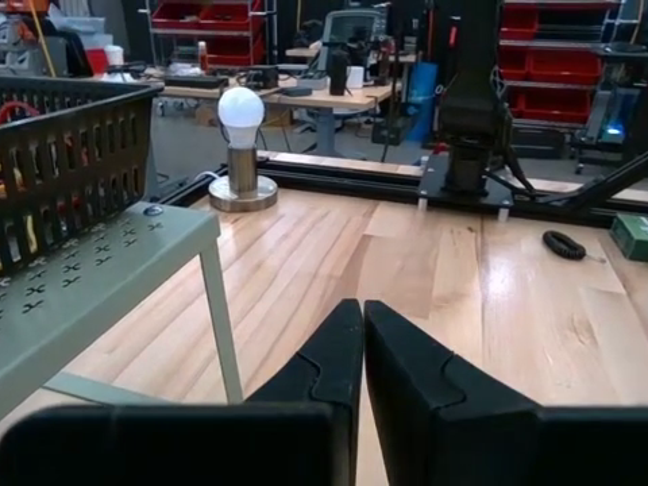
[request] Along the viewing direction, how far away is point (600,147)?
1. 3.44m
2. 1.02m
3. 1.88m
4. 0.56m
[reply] 1.
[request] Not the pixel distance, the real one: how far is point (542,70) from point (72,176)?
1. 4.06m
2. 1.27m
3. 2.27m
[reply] 1.
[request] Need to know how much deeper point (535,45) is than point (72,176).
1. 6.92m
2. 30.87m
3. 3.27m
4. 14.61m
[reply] 3.
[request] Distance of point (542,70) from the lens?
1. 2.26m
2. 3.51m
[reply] 2.
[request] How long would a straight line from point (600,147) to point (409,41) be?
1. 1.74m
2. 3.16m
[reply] 1.
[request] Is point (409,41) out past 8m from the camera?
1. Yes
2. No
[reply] 2.
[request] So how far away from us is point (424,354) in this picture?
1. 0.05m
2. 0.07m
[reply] 2.
